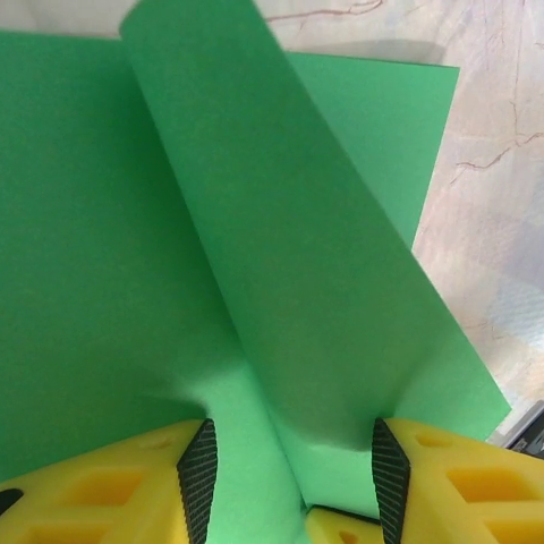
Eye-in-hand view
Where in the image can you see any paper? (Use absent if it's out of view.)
[307, 283]
